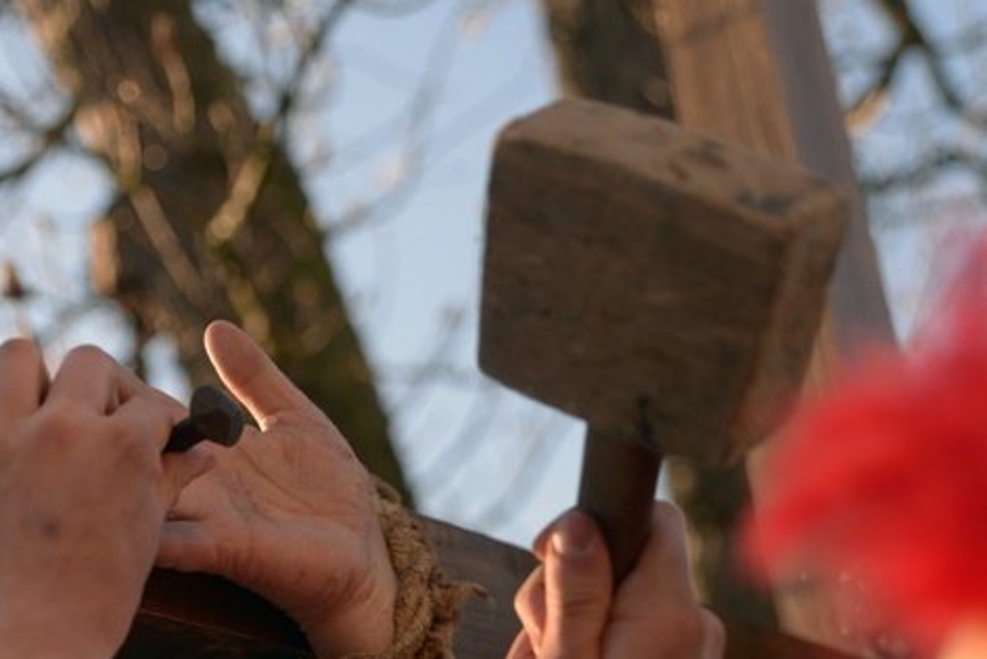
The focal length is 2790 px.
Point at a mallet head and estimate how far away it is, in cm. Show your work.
Pixel: (651, 277)
Endpoints: (492, 168), (801, 377)
Apparent span = √((801 − 492)² + (377 − 168)²) = 373 px
Actual span ≈ 15.5 cm
Distance = focal length × actual span ÷ apparent span = 2790 × 15.5 ÷ 373 = 115.9 cm
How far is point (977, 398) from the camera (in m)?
0.913
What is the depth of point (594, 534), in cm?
125.1
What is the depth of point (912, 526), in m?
0.914
